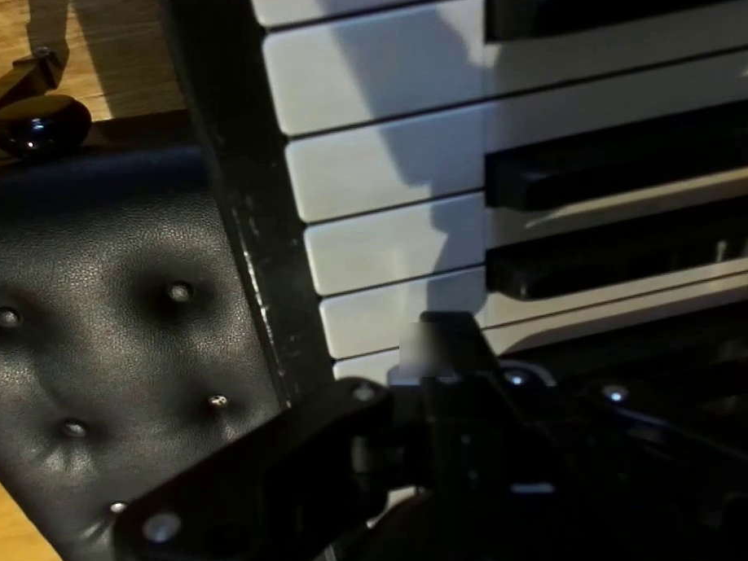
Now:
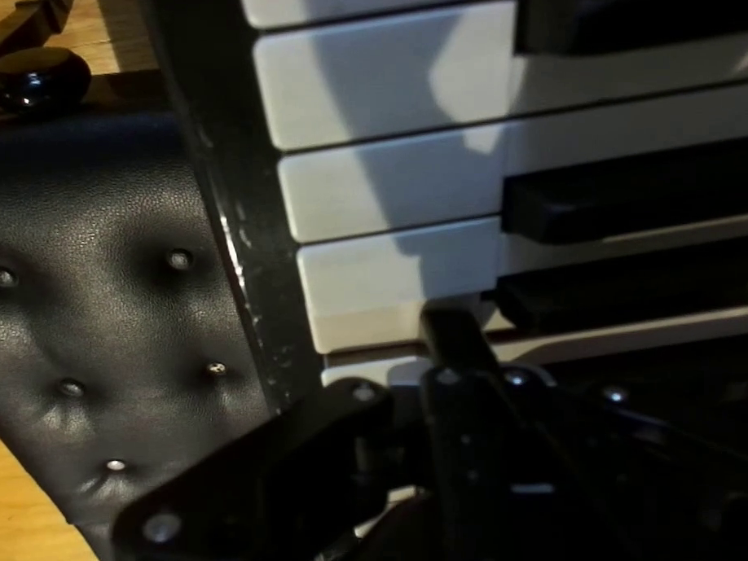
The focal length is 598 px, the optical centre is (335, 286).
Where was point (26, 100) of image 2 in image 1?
[30, 144]
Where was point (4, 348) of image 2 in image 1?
[8, 390]
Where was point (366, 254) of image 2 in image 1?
[367, 232]
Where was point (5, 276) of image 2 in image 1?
[9, 316]
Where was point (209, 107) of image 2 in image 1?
[222, 107]
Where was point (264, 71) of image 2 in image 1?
[272, 64]
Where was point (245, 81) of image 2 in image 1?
[254, 80]
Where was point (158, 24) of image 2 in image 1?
[177, 33]
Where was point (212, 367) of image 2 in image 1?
[214, 400]
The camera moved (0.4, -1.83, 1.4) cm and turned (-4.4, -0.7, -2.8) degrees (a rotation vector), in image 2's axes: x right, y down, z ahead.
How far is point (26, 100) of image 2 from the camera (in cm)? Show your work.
In image 1: (30, 144)
Lens distortion: small
Without the rotation = (30, 144) rotated by (4.4, 0.7, 2.8) degrees = (41, 81)
Disparity in y = 81 - 100 = -19 px
Pixels from centre = 81 - 286 = -205 px
Depth = (focal length · move down - pixels from centre · move ahead) / disparity = (598 · (-1.83) - (-205) · 1.4) / (-19) = (-1094.34 - (-287)) / (-19) = -807.34 / (-19) = 42.5 cm
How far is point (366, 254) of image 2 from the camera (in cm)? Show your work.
In image 1: (367, 232)
Lens distortion: small
Without the rotation = (367, 232) rotated by (4.4, 0.7, 2.8) degrees = (378, 187)
Disparity in y = 187 - 254 = -67 px
Pixels from centre = 187 - 286 = -99 px
Depth = (focal length · move down - pixels from centre · move ahead) / disparity = (598 · (-1.83) - (-99) · 1.4) / (-67) = (-1094.34 - (-138.6)) / (-67) = -955.74 / (-67) = 14.3 cm
